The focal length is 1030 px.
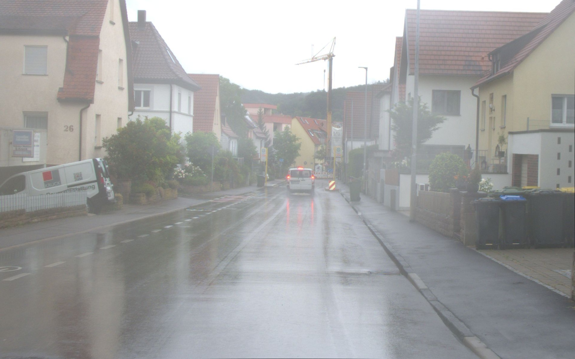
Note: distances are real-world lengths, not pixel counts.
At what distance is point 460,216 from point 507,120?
75.2ft

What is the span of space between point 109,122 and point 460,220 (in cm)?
2599

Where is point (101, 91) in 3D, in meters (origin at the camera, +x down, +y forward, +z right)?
(-3.42, 42.11, -7.56)

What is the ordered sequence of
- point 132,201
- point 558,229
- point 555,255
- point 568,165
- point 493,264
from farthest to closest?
point 132,201
point 568,165
point 558,229
point 555,255
point 493,264

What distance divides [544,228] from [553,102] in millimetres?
22925

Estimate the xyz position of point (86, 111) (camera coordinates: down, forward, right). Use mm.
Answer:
(-2642, 42415, -8227)

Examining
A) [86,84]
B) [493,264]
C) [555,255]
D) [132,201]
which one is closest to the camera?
[493,264]

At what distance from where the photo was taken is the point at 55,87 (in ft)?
139

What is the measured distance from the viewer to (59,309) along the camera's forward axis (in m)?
42.4

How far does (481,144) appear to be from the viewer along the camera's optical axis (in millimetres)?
55155

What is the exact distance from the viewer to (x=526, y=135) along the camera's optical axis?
124 ft

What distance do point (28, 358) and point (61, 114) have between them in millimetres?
35391

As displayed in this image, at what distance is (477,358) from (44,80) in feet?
119

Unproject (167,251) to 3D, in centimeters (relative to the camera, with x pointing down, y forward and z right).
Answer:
(321, 4376, -503)

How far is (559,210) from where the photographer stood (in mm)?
18556

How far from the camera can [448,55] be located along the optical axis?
5537cm

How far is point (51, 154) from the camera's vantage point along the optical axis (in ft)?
122

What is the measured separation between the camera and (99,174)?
115 ft

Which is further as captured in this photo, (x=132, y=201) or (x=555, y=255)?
(x=132, y=201)

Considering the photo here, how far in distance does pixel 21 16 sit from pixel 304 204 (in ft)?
93.0

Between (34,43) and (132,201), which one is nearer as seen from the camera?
(132,201)

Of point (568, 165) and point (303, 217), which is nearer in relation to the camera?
point (568, 165)

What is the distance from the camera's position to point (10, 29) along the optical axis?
4224cm
